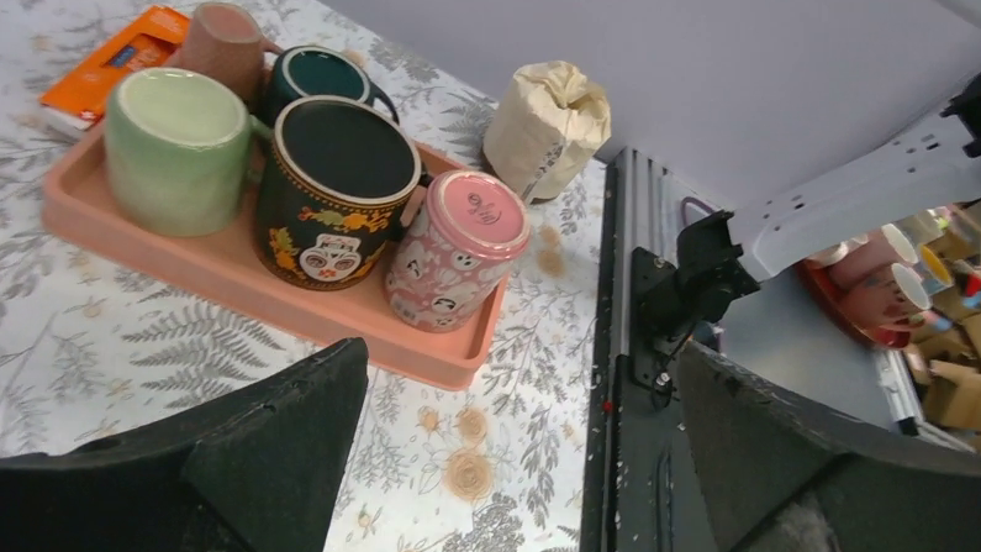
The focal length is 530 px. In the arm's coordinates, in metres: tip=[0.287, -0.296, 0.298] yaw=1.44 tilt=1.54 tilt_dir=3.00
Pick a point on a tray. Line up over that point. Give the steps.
Tray: at (209, 266)
Going straight down, the gripper lands at: (316, 549)
Error right in the image ~ -0.121 m
Error up in the image ~ 0.163 m
Image right, in the arm's axes = (cos(yaw), sin(yaw)) = (cos(1.44), sin(1.44)) = (0.130, 0.991)
Image up, in the arm's axes = (-sin(yaw), cos(yaw)) = (-0.991, 0.130)
Move = error right * image right + error up * image up = -0.121 * (0.130, 0.991) + 0.163 * (-0.991, 0.130) = (-0.177, -0.099) m
Goal = tip + move = (0.287, -0.296) + (-0.177, -0.099) = (0.110, -0.395) m
Length of the move = sqrt((-0.177)**2 + (-0.099)**2) = 0.203 m
Lined up before moving (within 0.02 m)? 0.203 >= 0.02, so no
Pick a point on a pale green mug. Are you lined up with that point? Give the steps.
Pale green mug: at (179, 124)
Going straight down, the gripper lands at: (316, 549)
Error right in the image ~ -0.160 m
Error up in the image ~ 0.214 m
Image right, in the arm's axes = (cos(yaw), sin(yaw)) = (cos(1.44), sin(1.44)) = (0.130, 0.991)
Image up, in the arm's axes = (-sin(yaw), cos(yaw)) = (-0.991, 0.130)
Move = error right * image right + error up * image up = -0.160 * (0.130, 0.991) + 0.214 * (-0.991, 0.130) = (-0.233, -0.131) m
Goal = tip + move = (0.287, -0.296) + (-0.233, -0.131) = (0.054, -0.427) m
Length of the move = sqrt((-0.233)**2 + (-0.131)**2) = 0.267 m
Lined up (within 0.02 m)? 0.267 >= 0.02, so no
